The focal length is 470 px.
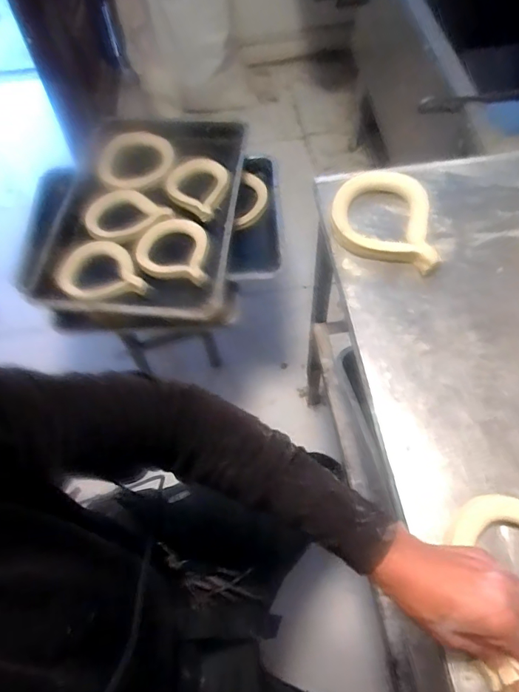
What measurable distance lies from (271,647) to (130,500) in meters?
0.744

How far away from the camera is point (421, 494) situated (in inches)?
19.69

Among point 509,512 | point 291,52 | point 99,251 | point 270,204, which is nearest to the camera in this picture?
point 509,512

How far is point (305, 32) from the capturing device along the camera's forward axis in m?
1.929

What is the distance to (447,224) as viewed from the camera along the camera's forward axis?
2.281 ft

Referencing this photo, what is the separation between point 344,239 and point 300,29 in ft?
5.461

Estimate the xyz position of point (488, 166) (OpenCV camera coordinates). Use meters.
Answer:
(0.357, -0.280, 0.735)

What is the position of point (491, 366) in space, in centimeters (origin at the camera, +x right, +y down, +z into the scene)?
(27.9, 2.4, 56.7)

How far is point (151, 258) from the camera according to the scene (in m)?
1.049

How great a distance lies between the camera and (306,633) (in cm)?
113.4

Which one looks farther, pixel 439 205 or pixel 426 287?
pixel 439 205

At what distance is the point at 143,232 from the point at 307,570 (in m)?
0.920

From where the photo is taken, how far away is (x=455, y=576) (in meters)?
0.381

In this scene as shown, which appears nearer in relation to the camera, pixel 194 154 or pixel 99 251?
pixel 99 251

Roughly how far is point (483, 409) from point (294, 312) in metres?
1.051

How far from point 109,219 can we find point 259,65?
1429mm

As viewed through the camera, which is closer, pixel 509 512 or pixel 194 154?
pixel 509 512

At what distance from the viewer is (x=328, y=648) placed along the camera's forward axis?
43.55 inches

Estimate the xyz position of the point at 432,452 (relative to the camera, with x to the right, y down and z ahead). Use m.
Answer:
(0.192, 0.119, 0.524)

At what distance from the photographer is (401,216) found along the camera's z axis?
27.68 inches

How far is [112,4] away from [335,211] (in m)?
2.044

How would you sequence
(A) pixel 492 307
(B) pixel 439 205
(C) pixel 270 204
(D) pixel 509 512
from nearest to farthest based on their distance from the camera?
(D) pixel 509 512, (A) pixel 492 307, (B) pixel 439 205, (C) pixel 270 204

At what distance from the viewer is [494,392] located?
551 mm
